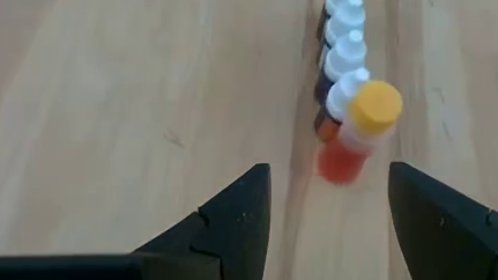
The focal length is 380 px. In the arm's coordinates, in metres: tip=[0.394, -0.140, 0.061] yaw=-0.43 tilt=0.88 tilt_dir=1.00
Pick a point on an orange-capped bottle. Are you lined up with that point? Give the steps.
Orange-capped bottle: pixel (354, 134)
Spot straight below the gripper: (293, 225)
Gap right in the picture ≈ 0.014 m
Gap up in the picture ≈ 0.021 m
Picture right, in the arm's axes = (cos(yaw), sin(yaw)) = (cos(-0.43), sin(-0.43)) = (0.909, -0.417)
Picture up, in the arm's axes = (-sin(yaw), cos(yaw)) = (0.417, 0.909)
Move = gap right * picture right + gap up * picture up = 0.014 * (0.909, -0.417) + 0.021 * (0.417, 0.909) = (0.021, 0.013) m
New position = tip + move = (0.394, -0.140) + (0.021, 0.013) = (0.415, -0.127) m
Distance to move = sqrt(0.021^2 + 0.013^2) = 0.025 m
Lined up (within 0.02 m)? 0.025 >= 0.02, so no
